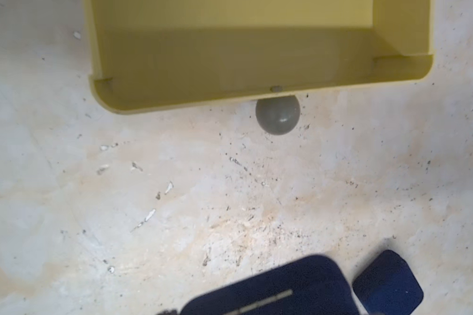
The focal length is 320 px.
Relative to the camera, the navy brooch box at x=267, y=313 sits at a depth of 0.084 metres.
Width-wise, the grey knob at x=278, y=115 comes in at 0.027 metres.
